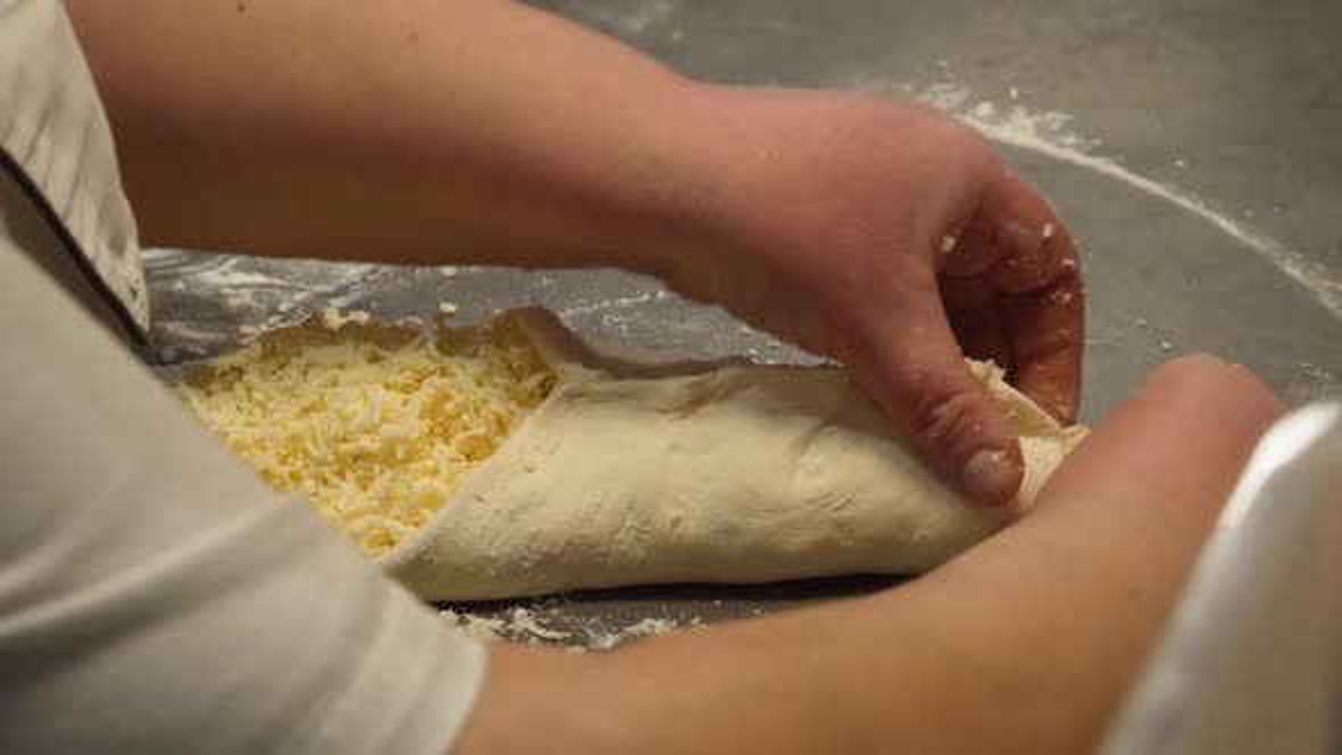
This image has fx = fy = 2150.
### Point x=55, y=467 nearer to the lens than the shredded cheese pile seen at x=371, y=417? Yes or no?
yes

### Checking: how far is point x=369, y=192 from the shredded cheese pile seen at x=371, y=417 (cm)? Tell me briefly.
The distance from point x=369, y=192 to the shredded cheese pile seen at x=371, y=417 is 8.2cm.

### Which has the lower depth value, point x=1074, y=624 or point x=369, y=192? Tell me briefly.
Out of point x=1074, y=624 and point x=369, y=192, closest to the camera is point x=1074, y=624.

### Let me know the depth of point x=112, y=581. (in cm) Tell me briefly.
Point x=112, y=581 lies at roughly 48.7cm from the camera.

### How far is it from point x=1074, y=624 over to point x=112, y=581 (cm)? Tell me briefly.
Point x=112, y=581 lies at a distance from point x=1074, y=624 of about 24.3cm.

